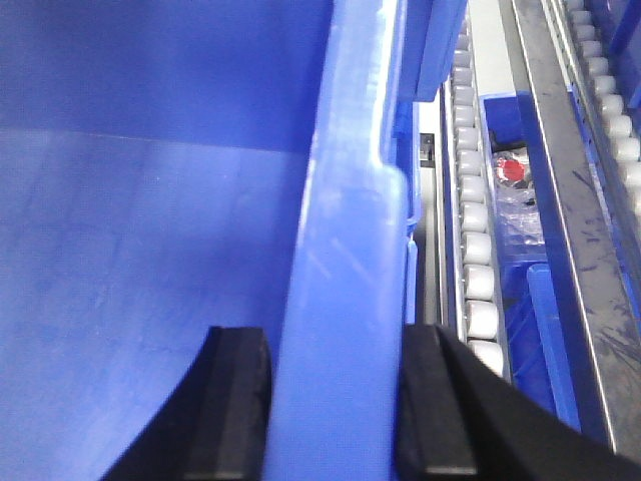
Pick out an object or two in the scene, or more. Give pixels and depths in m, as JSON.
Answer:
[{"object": "blue bin", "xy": [151, 220], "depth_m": 0.293}]

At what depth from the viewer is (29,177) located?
30.7cm

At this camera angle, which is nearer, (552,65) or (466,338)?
(466,338)

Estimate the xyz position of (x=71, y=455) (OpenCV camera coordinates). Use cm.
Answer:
(-12.1, 11.3, 24.3)

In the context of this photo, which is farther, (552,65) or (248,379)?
(552,65)

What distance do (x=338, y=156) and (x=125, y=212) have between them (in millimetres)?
223

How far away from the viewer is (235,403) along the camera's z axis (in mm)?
86

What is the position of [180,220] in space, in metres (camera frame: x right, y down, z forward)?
(-0.081, -0.002, 0.291)

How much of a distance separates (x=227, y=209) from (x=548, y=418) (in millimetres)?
237

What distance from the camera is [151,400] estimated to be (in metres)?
0.250

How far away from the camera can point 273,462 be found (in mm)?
85

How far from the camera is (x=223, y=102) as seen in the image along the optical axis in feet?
0.888

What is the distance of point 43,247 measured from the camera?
289 millimetres

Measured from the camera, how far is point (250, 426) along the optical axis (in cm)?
8.2

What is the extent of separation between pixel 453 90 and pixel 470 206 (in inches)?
8.28

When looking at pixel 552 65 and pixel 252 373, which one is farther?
pixel 552 65

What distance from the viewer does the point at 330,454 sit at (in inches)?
3.33
